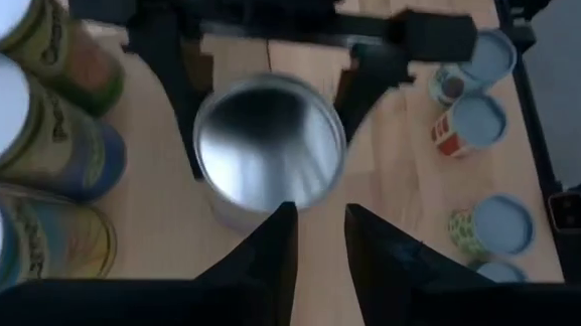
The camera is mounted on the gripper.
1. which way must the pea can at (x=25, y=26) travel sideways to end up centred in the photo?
right
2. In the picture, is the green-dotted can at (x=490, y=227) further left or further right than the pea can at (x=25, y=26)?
right
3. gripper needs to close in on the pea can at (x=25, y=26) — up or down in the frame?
up
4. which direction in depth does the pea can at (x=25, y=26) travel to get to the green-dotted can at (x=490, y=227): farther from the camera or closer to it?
farther
